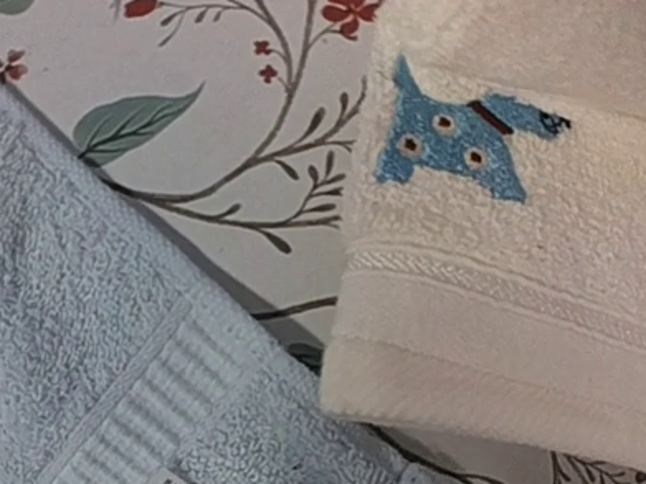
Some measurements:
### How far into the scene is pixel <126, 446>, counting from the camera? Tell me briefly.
About 123 mm from the camera.

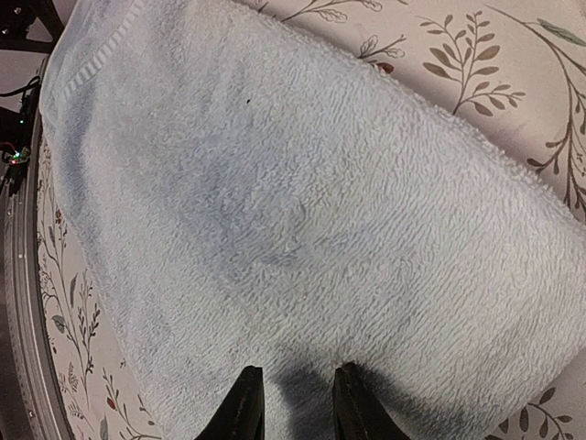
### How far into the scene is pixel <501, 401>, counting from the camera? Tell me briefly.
About 61 mm from the camera.

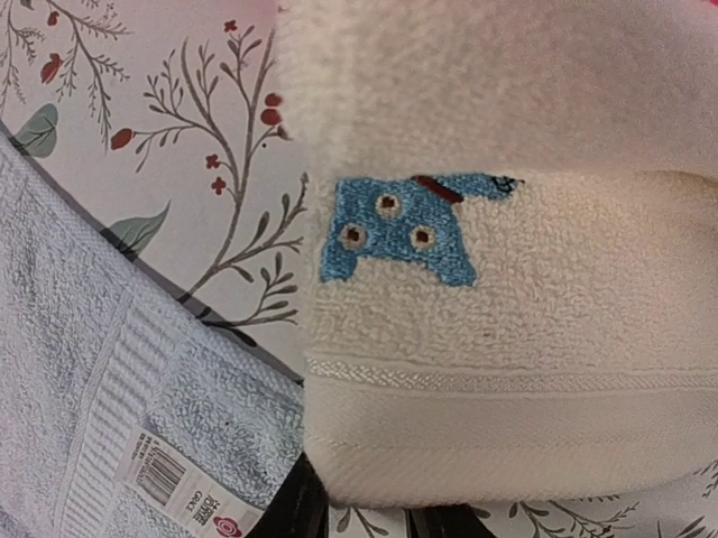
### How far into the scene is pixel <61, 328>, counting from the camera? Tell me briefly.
About 94 mm from the camera.

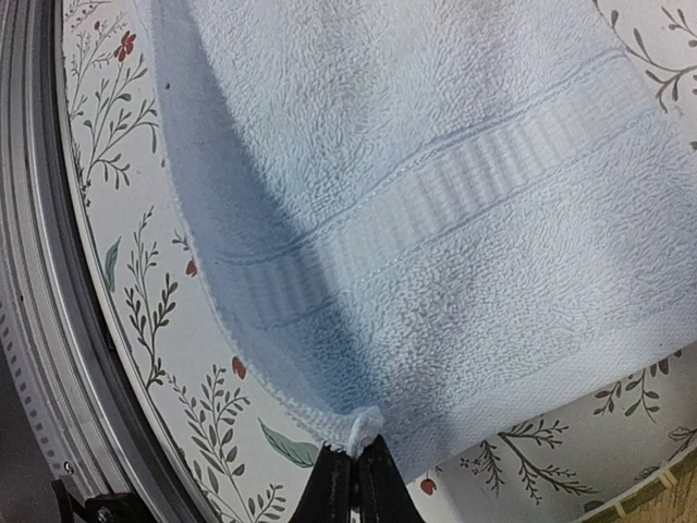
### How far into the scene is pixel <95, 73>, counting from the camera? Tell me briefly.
About 163 mm from the camera.

